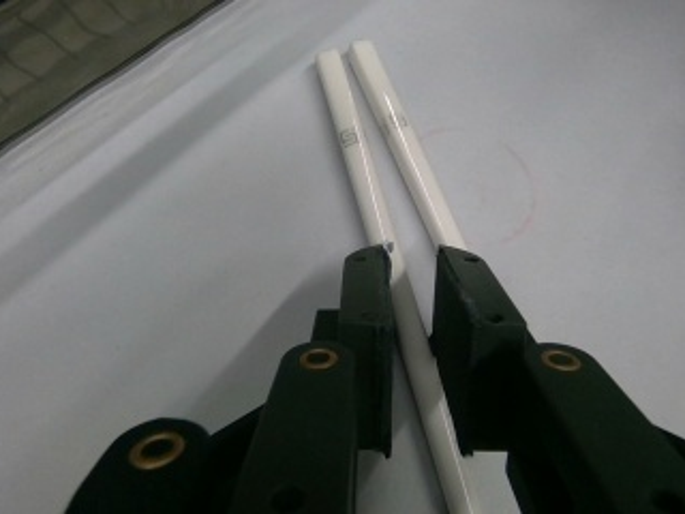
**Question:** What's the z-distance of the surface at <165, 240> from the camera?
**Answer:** 117 mm.

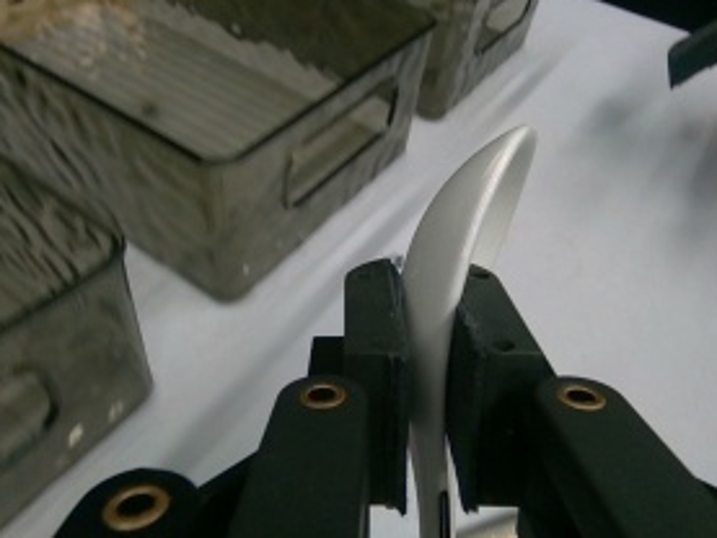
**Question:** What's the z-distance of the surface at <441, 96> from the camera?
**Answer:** 336 mm.

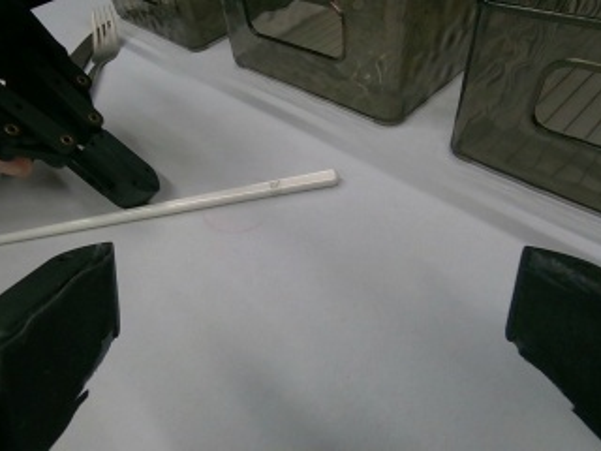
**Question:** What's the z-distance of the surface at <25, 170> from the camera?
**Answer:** 202 mm.

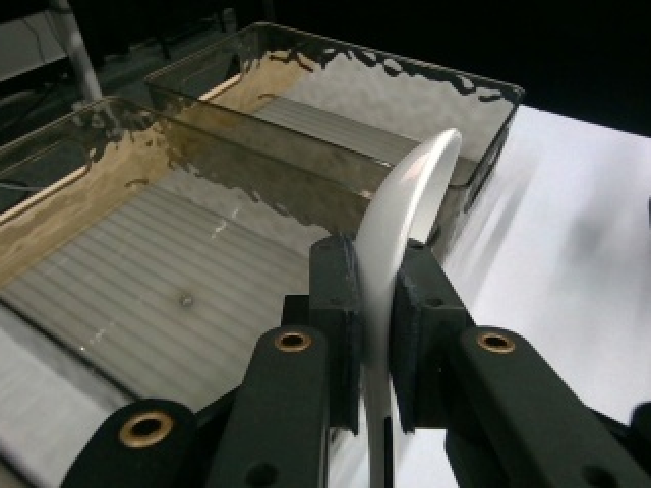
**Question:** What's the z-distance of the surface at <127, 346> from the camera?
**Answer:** 262 mm.

